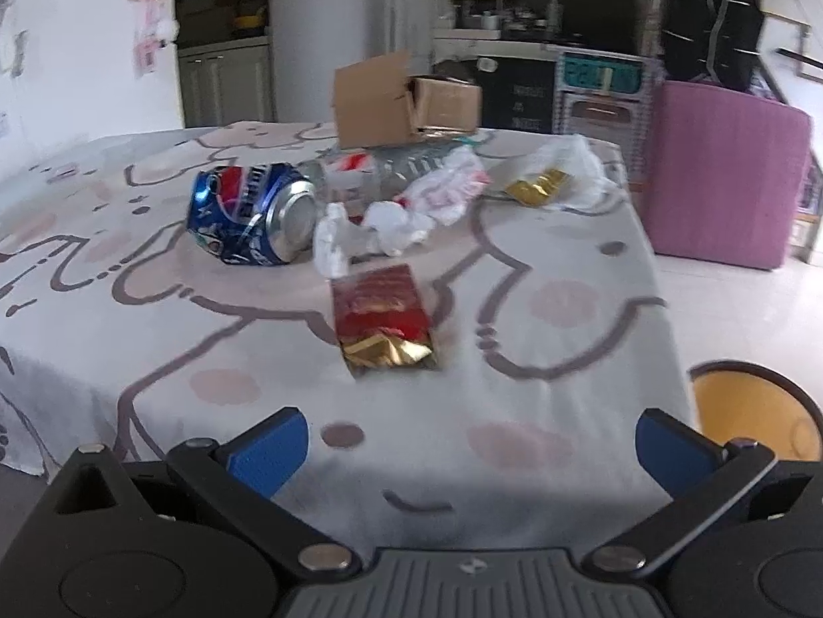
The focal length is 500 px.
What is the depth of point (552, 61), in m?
2.051
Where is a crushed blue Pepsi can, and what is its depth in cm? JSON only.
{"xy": [256, 215], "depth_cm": 36.2}
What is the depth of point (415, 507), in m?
0.214
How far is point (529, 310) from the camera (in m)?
0.322
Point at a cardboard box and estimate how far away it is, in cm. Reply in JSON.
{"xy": [374, 106], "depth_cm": 42.6}
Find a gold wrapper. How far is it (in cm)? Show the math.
Position in the image: (533, 193)
Endpoints: (514, 198), (568, 179)
Size in the image = sqrt((568 - 514)**2 + (198 - 179)**2) = 57 px
True size ~ 6.0 cm
Depth = focal length * true size / size in the image = 500 * 6.0 / 57 = 52.6 cm
